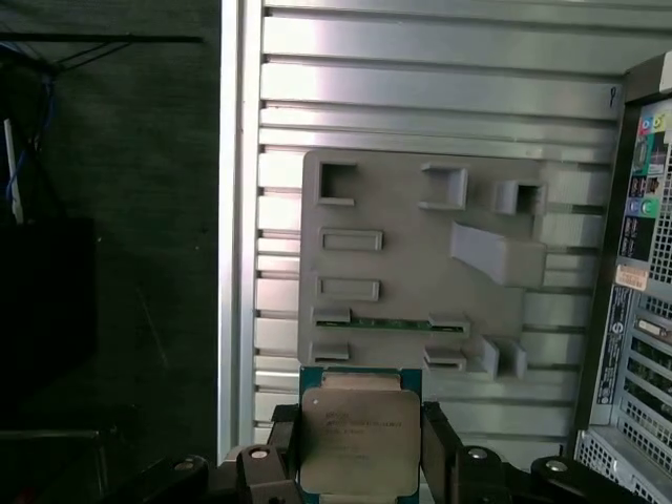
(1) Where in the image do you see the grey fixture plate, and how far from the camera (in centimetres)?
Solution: column 411, row 263, 40 centimeters
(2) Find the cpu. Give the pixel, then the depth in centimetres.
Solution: column 360, row 437, 15 centimeters
